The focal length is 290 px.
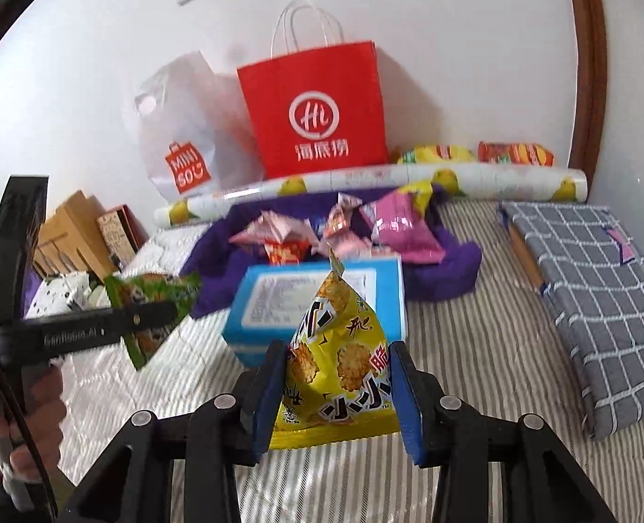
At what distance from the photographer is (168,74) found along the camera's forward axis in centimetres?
35.8

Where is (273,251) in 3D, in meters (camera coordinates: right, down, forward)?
(-0.060, -0.012, 0.349)

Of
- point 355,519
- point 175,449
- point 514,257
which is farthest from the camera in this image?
point 514,257

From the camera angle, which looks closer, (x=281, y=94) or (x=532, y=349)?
(x=532, y=349)

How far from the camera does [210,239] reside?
16.11 inches

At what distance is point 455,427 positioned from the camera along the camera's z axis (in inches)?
2.39

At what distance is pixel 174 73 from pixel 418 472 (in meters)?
0.614

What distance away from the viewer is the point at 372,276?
248 millimetres

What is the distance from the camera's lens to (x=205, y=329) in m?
0.320

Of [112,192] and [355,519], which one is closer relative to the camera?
[355,519]

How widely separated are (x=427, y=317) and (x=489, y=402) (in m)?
0.109

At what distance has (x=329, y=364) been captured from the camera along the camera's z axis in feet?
0.338

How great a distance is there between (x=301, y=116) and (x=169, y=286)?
36.2 cm

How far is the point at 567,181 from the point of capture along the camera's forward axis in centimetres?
35.2

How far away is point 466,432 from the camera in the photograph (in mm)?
58

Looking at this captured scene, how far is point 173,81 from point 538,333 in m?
0.627

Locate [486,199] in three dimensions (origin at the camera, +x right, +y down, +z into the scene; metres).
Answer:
(0.280, -0.109, 0.426)

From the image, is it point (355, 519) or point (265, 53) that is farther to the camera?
point (265, 53)

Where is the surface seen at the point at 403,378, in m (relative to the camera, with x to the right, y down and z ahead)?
(0.027, 0.040, 0.089)

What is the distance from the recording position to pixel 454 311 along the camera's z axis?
0.893 ft

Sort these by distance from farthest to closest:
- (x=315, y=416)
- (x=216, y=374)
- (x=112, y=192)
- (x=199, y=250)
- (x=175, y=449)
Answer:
1. (x=112, y=192)
2. (x=199, y=250)
3. (x=216, y=374)
4. (x=315, y=416)
5. (x=175, y=449)

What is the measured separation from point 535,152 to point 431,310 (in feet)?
1.461

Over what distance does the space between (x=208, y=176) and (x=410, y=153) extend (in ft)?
1.256
